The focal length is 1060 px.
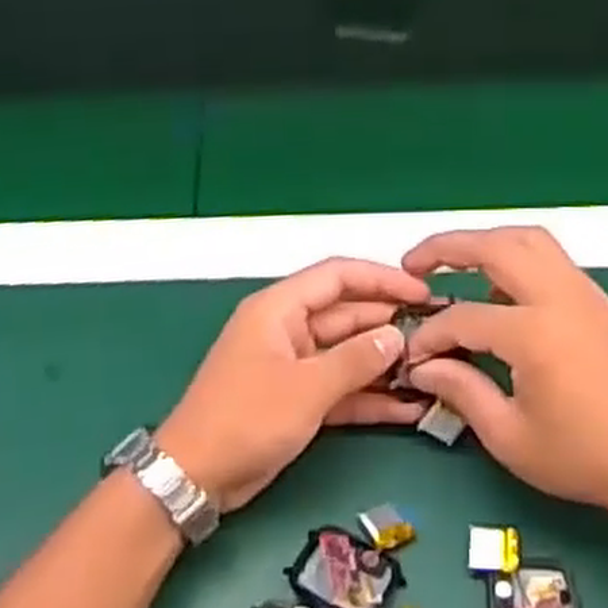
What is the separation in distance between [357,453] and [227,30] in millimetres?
453

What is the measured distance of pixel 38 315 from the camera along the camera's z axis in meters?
0.576

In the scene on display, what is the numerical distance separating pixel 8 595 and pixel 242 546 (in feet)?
0.340

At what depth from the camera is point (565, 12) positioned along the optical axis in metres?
0.872

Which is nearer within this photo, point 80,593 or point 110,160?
point 80,593

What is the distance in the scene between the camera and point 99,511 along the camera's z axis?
436 mm

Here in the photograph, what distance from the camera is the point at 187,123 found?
831mm

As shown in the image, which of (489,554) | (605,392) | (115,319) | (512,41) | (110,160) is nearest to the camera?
(605,392)

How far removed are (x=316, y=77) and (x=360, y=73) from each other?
36 mm

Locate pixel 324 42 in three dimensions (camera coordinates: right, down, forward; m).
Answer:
(0.017, -0.213, 0.861)

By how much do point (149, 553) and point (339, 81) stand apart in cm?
52.5

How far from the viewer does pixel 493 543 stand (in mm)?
467

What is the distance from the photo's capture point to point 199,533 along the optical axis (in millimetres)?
465

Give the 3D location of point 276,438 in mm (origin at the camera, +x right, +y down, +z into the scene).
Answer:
(-12, 57, 455)

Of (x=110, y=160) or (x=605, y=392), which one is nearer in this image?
(x=605, y=392)

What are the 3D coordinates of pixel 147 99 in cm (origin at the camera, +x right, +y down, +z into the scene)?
(-12.2, -16.0, 82.8)

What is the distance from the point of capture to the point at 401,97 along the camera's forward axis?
2.854 ft

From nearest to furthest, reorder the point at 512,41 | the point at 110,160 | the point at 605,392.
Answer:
the point at 605,392 → the point at 110,160 → the point at 512,41

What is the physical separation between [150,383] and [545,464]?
242mm

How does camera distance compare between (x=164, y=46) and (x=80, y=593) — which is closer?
(x=80, y=593)

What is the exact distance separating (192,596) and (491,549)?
0.132m

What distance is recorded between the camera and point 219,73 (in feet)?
2.779

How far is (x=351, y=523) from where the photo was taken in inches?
19.16
